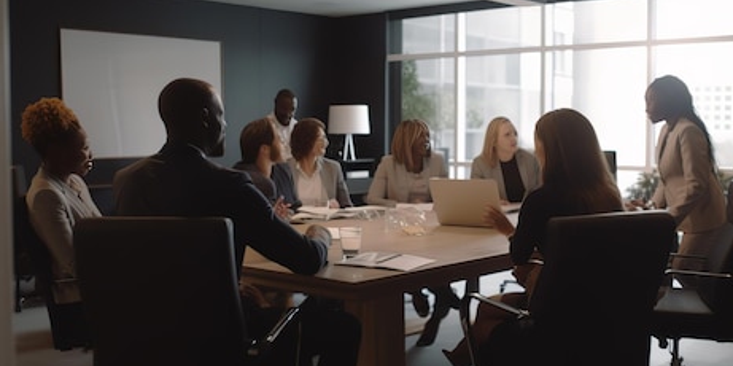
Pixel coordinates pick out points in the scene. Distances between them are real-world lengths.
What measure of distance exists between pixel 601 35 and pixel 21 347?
5948 millimetres

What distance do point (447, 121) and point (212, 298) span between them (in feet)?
25.5

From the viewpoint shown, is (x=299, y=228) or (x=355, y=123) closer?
(x=299, y=228)

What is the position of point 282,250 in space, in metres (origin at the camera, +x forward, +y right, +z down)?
(2.56, -0.25, 0.20)

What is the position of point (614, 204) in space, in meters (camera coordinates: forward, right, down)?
(2.83, 0.82, 0.07)

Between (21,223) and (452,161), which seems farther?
(452,161)

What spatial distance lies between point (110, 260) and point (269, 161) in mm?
2530

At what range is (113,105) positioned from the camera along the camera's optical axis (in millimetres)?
8433

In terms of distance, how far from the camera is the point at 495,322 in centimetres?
289

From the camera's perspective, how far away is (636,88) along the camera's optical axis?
8197mm

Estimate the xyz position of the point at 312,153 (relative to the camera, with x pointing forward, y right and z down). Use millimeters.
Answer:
(5056, -316, -173)

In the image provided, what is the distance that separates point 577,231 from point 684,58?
6.01 m

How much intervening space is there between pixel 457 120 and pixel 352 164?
1.31 m

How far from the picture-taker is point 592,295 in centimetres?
253

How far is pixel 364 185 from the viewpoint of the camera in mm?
9187

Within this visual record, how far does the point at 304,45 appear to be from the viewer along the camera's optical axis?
407 inches

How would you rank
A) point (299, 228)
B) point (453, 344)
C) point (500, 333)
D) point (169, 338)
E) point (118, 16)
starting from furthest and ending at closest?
point (118, 16) → point (453, 344) → point (299, 228) → point (500, 333) → point (169, 338)

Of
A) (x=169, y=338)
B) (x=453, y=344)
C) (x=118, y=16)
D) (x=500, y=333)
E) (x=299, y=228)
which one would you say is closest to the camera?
(x=169, y=338)

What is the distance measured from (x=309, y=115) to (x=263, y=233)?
8041 millimetres

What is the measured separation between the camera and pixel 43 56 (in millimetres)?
7995

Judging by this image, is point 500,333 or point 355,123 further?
point 355,123

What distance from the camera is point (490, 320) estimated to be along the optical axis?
291 cm

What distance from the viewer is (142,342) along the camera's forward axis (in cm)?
226
